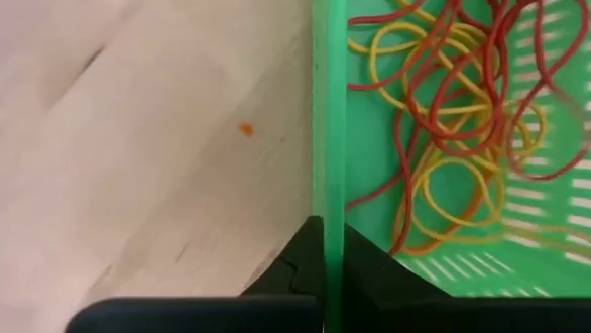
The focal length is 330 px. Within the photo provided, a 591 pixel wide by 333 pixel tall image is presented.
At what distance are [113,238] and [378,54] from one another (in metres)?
0.12

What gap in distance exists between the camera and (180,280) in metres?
0.12

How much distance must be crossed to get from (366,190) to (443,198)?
3.8 centimetres

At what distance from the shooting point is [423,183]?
0.14 metres

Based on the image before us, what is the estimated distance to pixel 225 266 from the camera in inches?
5.04

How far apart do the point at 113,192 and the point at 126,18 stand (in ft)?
0.20

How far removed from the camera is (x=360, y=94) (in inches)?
5.20

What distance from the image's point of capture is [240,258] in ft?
0.42

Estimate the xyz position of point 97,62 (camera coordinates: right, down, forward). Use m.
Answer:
(-0.067, -0.035, 0.111)

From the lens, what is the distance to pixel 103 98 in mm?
113

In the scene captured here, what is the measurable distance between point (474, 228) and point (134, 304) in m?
0.15

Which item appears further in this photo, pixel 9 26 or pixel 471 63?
pixel 471 63

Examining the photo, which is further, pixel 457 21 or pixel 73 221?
pixel 457 21

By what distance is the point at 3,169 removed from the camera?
0.11 m

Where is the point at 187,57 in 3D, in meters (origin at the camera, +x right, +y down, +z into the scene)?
(-0.039, -0.039, 0.118)

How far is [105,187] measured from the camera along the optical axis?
11.5 centimetres

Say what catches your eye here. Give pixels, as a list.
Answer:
- rubber bands [461, 120]
